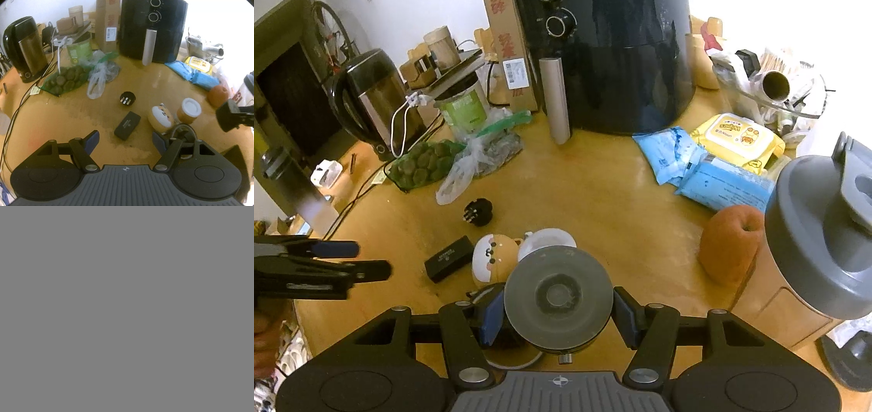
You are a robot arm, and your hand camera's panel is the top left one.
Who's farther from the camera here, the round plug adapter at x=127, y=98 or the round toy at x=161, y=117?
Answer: Farther: the round plug adapter
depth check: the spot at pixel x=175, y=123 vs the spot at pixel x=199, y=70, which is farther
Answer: That's the spot at pixel x=199, y=70.
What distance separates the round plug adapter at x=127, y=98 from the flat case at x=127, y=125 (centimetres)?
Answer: Around 7.3 centimeters.
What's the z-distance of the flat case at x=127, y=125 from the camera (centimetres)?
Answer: Approximately 25.9 centimeters.
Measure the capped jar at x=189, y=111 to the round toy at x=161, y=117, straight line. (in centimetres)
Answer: approx 6.8 centimeters
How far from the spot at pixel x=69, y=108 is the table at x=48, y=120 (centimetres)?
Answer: Somewhere around 7.1 centimeters.
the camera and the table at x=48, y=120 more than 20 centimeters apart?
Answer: yes
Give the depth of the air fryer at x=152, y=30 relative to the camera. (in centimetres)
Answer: The depth is 29.8 centimeters.
